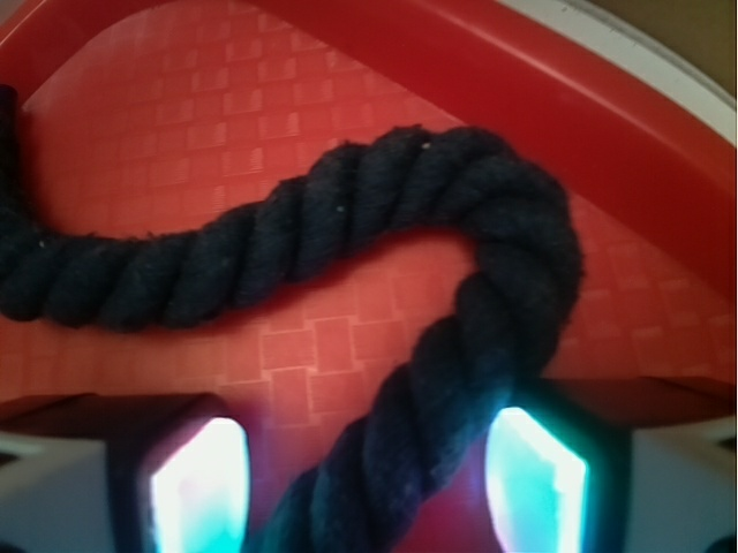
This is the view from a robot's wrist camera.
- How far away does pixel (x=432, y=307) sit from the point where this was shot (mm)?
- 97 mm
